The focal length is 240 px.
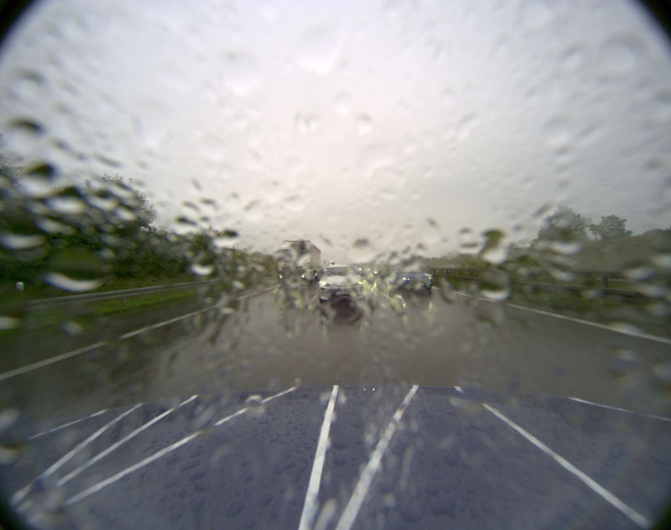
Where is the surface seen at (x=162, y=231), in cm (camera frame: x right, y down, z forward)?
(-1345, -280, 1820)

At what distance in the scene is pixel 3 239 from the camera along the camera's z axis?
29.6ft

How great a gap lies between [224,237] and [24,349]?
22280 millimetres

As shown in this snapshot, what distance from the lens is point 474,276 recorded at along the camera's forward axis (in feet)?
41.1

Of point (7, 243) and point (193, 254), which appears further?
point (193, 254)

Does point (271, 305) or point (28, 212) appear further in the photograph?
point (28, 212)

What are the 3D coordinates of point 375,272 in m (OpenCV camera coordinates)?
(4.46, 0.51, 27.26)

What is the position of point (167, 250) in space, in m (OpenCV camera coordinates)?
(-12.43, -1.26, 17.26)

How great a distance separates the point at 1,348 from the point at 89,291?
7.05 m

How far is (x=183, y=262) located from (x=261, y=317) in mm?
15355

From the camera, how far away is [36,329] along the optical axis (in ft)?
22.3

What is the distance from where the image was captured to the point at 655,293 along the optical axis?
20.2ft

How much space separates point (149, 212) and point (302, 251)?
1101cm

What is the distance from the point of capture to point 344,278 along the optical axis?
36.4 ft

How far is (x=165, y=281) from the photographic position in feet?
55.6

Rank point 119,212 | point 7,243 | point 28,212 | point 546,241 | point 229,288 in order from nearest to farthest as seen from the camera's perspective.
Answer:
1. point 7,243
2. point 28,212
3. point 119,212
4. point 229,288
5. point 546,241

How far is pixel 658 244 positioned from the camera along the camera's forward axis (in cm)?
2727

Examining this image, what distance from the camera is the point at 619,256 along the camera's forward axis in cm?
2892

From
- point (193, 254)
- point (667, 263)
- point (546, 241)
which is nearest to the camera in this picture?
point (193, 254)

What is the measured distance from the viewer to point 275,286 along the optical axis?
67.3ft

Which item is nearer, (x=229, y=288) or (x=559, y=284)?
(x=559, y=284)

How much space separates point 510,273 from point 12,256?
2017 cm

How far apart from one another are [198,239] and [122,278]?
916 cm
